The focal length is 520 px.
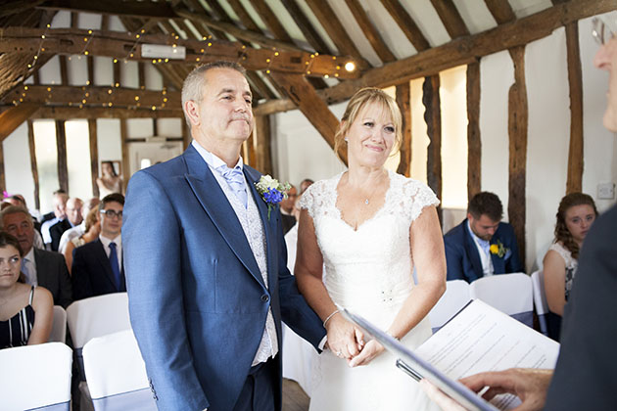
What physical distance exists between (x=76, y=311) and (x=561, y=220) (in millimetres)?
3349

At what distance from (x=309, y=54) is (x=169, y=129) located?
7.85m

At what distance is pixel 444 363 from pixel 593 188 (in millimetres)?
4028

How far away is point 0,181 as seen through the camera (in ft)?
40.7

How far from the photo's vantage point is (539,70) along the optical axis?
508 centimetres

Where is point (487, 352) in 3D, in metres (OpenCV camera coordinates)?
(0.42, 0.35, 1.24)

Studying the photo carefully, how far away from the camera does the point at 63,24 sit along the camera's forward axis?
1186 cm

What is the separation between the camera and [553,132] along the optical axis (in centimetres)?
499

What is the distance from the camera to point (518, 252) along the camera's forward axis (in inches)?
198

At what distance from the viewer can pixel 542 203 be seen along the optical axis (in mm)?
5184

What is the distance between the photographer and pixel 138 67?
1332 cm

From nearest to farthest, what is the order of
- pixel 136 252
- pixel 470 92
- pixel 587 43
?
pixel 136 252
pixel 587 43
pixel 470 92

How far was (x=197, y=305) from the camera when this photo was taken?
158cm

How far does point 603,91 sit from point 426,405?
3590 millimetres

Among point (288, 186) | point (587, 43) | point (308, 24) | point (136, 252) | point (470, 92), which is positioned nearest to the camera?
point (136, 252)

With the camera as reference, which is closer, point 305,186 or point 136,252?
point 136,252

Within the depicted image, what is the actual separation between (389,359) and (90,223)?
3767 mm

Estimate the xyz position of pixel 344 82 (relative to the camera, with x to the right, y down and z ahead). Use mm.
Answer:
(580, -1995, 8477)

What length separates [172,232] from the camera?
150 cm

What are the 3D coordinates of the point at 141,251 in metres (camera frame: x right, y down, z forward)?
(-0.47, 0.13, 1.48)

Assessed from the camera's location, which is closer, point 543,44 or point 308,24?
point 543,44

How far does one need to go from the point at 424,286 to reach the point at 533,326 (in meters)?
2.29
